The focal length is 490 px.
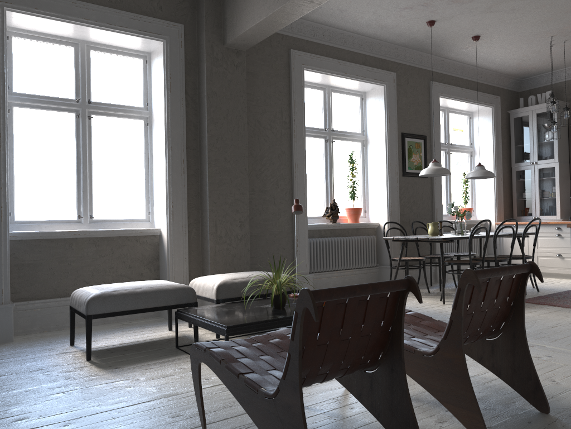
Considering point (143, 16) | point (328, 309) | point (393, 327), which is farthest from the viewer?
point (143, 16)

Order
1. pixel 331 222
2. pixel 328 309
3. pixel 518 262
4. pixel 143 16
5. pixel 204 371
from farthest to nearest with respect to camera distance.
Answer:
1. pixel 518 262
2. pixel 331 222
3. pixel 143 16
4. pixel 204 371
5. pixel 328 309

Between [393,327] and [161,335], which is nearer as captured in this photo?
[393,327]

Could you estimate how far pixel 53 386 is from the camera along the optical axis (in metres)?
2.91

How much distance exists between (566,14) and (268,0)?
12.2ft

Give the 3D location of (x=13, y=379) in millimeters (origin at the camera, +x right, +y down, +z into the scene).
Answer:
(-1820, 1020, 3067)

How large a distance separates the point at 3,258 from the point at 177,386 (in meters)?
2.23

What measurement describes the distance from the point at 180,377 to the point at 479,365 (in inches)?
73.3

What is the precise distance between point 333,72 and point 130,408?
4783mm

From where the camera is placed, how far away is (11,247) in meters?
4.31

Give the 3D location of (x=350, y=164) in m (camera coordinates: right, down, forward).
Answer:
(0.60, -0.68, 6.74)

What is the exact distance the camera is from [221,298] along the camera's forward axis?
4043mm

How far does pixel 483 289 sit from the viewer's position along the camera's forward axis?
2.27 m

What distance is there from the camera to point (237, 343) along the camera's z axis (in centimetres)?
235

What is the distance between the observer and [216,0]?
5.09m

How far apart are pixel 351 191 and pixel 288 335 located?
4456 millimetres

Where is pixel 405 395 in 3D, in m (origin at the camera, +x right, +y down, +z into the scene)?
(0.38, 0.69, 1.89)

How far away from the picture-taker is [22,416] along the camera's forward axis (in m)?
2.44

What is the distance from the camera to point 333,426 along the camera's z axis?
7.35ft

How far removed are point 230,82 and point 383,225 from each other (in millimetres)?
2692

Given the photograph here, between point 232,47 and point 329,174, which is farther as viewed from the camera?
point 329,174

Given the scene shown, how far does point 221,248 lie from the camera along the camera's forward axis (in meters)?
5.04

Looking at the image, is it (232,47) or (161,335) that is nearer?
(161,335)
